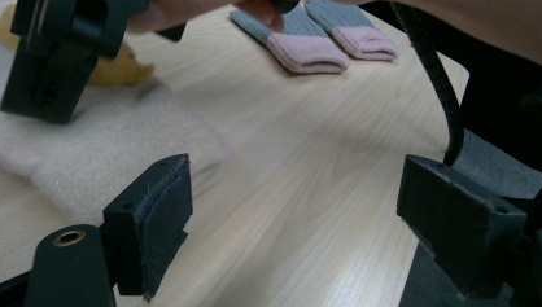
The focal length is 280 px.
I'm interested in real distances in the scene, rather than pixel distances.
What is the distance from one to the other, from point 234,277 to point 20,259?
0.315ft

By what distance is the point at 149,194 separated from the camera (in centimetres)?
7.0

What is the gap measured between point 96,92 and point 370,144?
0.663 feet

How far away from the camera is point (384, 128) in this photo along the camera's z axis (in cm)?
26.1

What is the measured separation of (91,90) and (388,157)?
0.712ft

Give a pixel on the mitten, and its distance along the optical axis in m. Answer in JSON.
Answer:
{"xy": [94, 147], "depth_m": 0.140}

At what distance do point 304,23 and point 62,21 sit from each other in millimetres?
290

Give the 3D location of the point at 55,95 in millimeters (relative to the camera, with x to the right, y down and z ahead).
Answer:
(-92, -25, 119)

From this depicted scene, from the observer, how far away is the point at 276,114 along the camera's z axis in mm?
232

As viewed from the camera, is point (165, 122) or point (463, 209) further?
point (165, 122)

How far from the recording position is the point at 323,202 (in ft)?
0.62

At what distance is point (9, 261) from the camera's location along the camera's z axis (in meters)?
0.12

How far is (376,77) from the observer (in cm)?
32.2

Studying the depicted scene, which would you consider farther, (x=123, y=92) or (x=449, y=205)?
(x=123, y=92)

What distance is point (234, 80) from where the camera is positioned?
0.809 ft

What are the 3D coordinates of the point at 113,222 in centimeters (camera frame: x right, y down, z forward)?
(-3.5, 1.5, 6.3)

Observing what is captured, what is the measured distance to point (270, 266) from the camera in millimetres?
152

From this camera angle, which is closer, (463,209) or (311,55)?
(463,209)
